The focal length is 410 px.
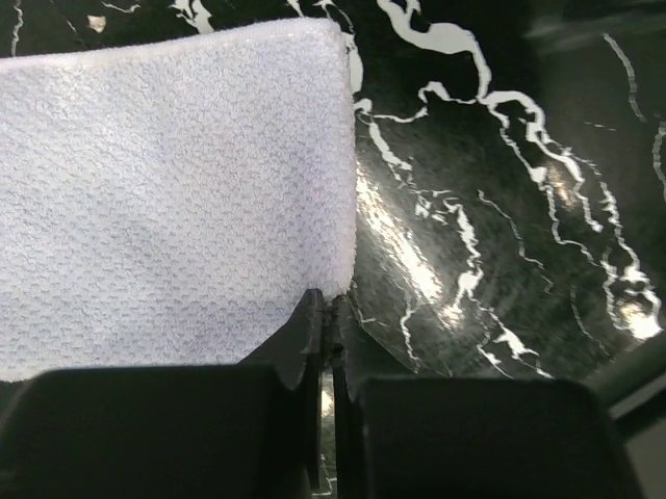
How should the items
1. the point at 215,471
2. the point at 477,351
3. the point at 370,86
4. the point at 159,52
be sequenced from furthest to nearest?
the point at 477,351 > the point at 370,86 > the point at 159,52 > the point at 215,471

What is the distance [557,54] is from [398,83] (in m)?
0.069

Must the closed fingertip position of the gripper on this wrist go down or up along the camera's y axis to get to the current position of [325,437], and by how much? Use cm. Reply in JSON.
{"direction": "down", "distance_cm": 2.3}

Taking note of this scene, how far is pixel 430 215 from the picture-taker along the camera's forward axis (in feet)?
0.591

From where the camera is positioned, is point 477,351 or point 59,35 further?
point 477,351

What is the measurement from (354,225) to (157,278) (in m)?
0.079

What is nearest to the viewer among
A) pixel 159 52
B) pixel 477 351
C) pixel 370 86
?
pixel 159 52

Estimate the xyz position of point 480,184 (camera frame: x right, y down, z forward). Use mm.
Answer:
(64, -30, 178)

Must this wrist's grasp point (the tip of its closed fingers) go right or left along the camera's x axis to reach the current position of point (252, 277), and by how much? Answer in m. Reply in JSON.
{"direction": "left", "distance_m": 0.029}

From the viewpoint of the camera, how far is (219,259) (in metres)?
0.154

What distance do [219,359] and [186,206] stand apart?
6.1 cm

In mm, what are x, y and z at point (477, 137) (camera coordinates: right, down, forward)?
(62, -50, 174)

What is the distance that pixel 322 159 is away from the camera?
0.150 m

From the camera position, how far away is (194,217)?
154 mm

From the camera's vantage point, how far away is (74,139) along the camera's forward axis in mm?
151

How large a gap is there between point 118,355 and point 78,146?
3.24 inches

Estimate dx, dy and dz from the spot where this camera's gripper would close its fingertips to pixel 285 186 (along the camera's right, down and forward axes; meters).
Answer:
(-0.016, -0.044, 0.002)

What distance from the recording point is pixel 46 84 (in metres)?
0.146

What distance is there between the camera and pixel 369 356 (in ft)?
0.286

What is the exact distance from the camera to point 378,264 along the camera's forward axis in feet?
0.601

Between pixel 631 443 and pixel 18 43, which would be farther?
pixel 631 443

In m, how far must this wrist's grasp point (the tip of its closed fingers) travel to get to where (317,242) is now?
0.024

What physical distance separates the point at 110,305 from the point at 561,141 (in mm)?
201

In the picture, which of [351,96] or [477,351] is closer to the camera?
[351,96]

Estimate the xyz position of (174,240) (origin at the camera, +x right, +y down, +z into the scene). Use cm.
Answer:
(-6.1, -0.5, 15.5)

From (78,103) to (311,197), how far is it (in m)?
0.093

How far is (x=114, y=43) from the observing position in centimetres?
15.9
